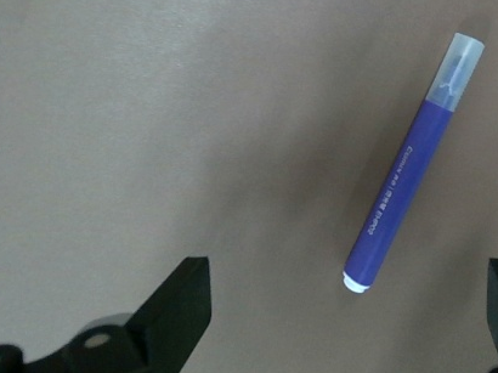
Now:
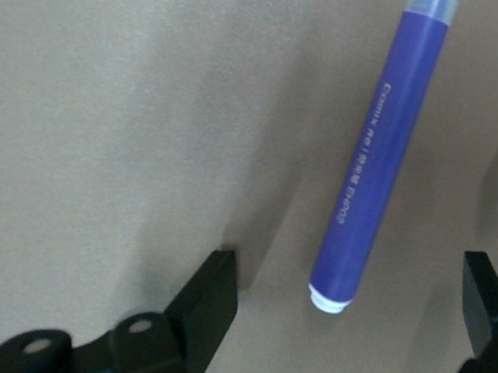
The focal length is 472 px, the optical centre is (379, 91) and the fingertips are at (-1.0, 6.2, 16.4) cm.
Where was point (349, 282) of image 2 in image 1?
[372, 273]
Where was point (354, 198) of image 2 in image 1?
[380, 219]
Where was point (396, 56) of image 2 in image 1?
[417, 129]
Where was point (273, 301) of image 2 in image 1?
[309, 282]
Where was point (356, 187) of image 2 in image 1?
[383, 212]
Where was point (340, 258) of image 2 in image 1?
[367, 257]
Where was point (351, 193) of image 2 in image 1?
[379, 215]
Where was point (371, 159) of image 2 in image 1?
[394, 194]
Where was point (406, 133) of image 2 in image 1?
[419, 179]
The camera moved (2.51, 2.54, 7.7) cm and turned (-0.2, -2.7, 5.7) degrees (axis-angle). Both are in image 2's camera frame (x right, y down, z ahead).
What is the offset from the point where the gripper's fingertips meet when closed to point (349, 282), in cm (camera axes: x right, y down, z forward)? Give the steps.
In image 1: (372, 273)
Lens distortion: small
Corrected for the turn = (372, 273) rotated by (0.2, 2.7, -5.7) degrees = (412, 270)
Parallax in x = 412 − 349 = 63 px
Pixels from centre = 412 − 379 = 33 px
Depth = (focal length × move right − pixels from centre × move ahead) / parallax = (472 × 2.51 − 33 × 7.7) / 63 = (1184.72 − 254.1) / 63 = 930.62 / 63 = 14.8 cm
Right of the camera = (x − centre x) × depth / focal length = (349 − 379) × 14.8 / 472 = -0.9 cm
Down from the camera = (y − centre y) × depth / focal length = (282 − 91) × 14.8 / 472 = 6.0 cm
From the fingertips = (right, down, depth) − fingertips = (-0.9, 6.0, 14.8) − (-1.0, 6.2, 16.4) = (0.1, -0.2, -1.6) cm
Would the fingertips close on that exact spot? yes
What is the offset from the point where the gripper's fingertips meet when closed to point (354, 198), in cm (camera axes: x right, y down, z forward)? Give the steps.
In image 1: (380, 219)
Lens distortion: small
Corrected for the turn = (380, 219) rotated by (0.2, 2.7, -5.7) degrees = (415, 216)
Parallax in x = 415 − 354 = 61 px
Pixels from centre = 415 − 379 = 36 px
Depth = (focal length × move right − pixels from centre × move ahead) / parallax = (472 × 2.51 − 36 × 7.7) / 61 = (1184.72 − 277.2) / 61 = 907.52 / 61 = 14.9 cm
Right of the camera = (x − centre x) × depth / focal length = (354 − 379) × 14.9 / 472 = -0.8 cm
Down from the camera = (y − centre y) × depth / focal length = (198 − 91) × 14.9 / 472 = 3.4 cm
From the fingertips = (right, down, depth) − fingertips = (-0.8, 3.4, 14.9) − (-1.0, 6.2, 16.4) = (0.2, -2.8, -1.5) cm
Would the fingertips close on that exact spot? no
